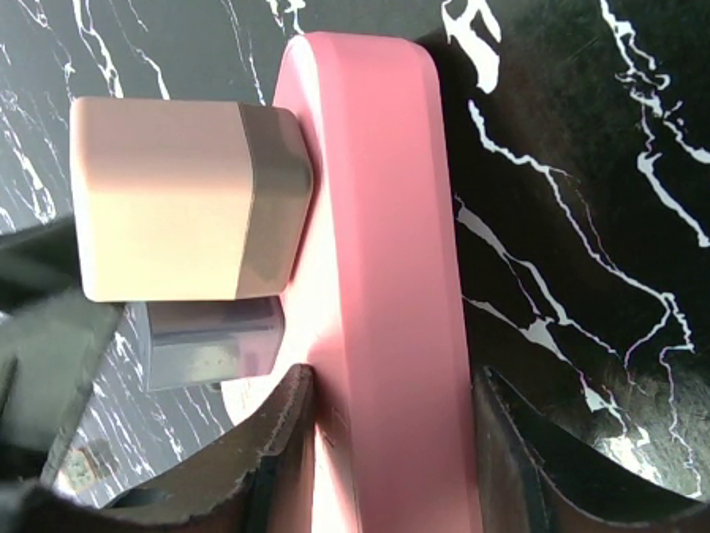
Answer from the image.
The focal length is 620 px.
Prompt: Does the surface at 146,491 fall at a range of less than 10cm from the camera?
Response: yep

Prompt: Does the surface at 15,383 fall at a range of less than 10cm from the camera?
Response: nope

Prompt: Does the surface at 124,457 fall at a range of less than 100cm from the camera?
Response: yep

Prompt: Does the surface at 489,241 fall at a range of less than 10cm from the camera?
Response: nope

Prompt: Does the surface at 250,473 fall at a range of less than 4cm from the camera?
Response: nope

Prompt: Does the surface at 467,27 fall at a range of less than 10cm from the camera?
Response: nope

